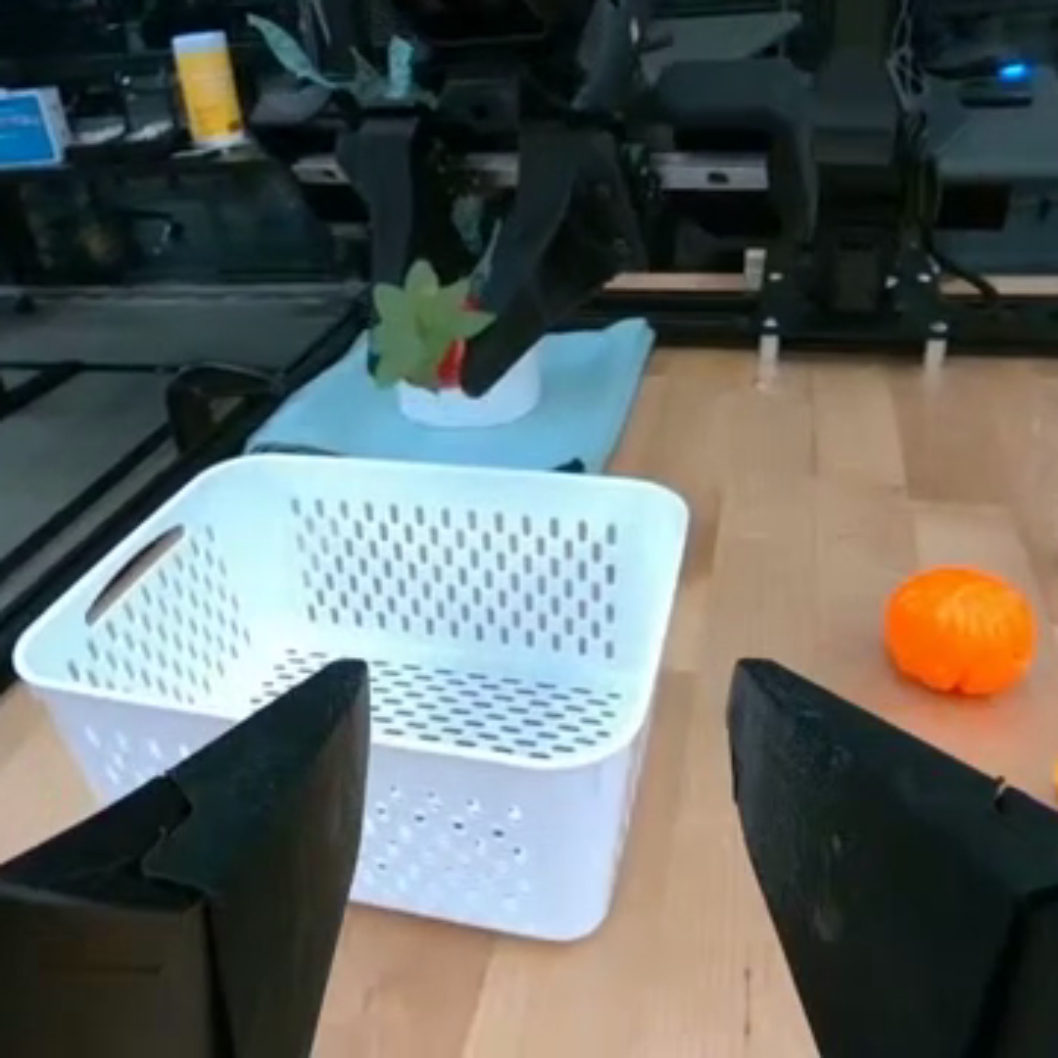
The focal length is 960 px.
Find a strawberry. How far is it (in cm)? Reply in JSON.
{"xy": [427, 327], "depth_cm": 28.2}
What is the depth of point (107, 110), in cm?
223.9
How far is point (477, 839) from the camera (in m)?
0.26
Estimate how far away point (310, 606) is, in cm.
41.6
